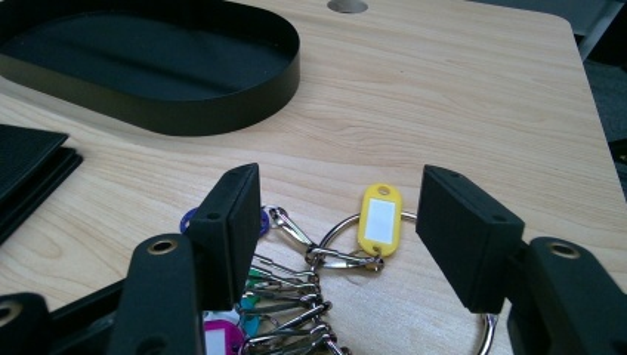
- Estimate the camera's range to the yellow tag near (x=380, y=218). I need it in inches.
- 6.8 inches.
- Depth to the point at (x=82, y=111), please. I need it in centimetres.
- 23.8 centimetres.
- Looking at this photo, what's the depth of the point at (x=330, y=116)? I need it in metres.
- 0.243 metres.
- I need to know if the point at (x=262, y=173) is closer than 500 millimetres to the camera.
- Yes.
